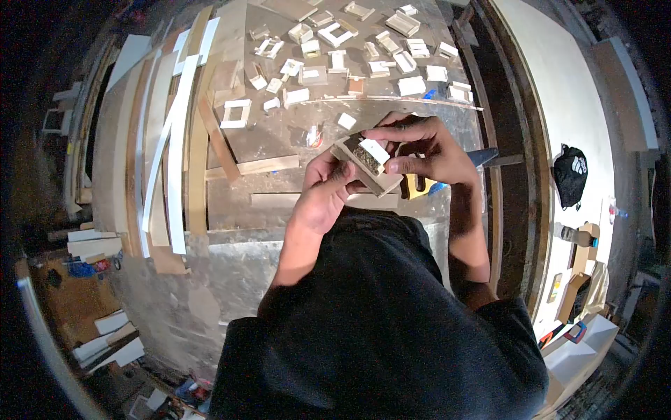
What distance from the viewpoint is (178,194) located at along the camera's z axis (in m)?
0.635

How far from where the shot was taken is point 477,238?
11.30 inches

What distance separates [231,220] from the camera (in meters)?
0.687

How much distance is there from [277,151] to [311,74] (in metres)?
0.282

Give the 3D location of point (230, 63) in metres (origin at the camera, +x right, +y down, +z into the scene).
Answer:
(-0.427, -0.569, 0.624)

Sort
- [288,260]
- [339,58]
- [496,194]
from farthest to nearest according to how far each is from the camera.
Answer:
[496,194] > [339,58] > [288,260]

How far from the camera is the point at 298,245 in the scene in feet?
1.021

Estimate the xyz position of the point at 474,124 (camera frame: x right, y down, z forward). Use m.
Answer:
(0.468, -0.295, 0.604)

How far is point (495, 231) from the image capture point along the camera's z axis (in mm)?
1131

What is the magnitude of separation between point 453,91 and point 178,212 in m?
1.063

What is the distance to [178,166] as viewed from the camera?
2.034 feet

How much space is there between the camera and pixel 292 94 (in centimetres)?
62.5

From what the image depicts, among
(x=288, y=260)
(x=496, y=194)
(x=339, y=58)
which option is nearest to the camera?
(x=288, y=260)

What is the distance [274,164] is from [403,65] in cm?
55.2

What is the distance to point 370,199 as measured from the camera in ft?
2.098

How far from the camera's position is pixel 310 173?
0.293 meters

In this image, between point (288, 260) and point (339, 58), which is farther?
point (339, 58)

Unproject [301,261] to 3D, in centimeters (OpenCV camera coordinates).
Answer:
(-6.0, 8.2, 32.7)

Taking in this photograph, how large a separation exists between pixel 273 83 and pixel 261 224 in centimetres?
48.5

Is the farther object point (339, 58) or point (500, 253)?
point (500, 253)

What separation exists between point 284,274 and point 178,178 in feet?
2.063

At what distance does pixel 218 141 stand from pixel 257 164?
166 millimetres
